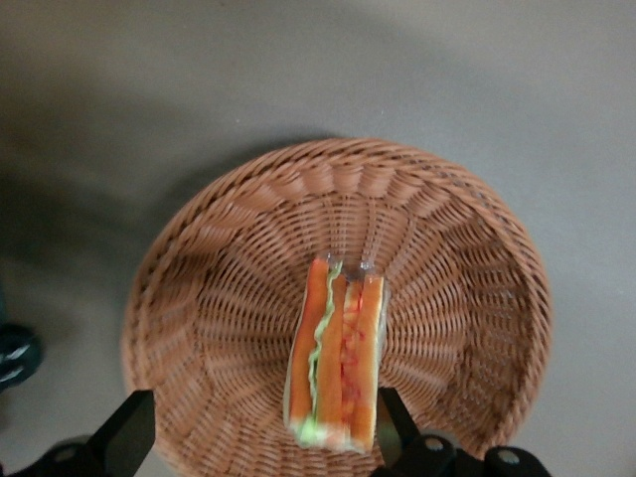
> what depth is the surface at (121, 408) at
Answer in inches. Format: JSON
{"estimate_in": 5.0}
> Which has the larger distance to the camera, the surface at (493, 389) or the surface at (183, 27)? Format: JSON
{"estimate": "surface at (493, 389)"}
> Where along the depth axis is the surface at (256, 332), counting from the camera? Answer in inches. Format: JSON
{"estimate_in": 11.3}
> how far away is the surface at (567, 66) from the camera in this shot
Answer in inches. Format: JSON
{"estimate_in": 10.9}
> How far is the surface at (339, 253) from the surface at (256, 332)? Answer in inches. Format: JSON
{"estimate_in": 3.4}
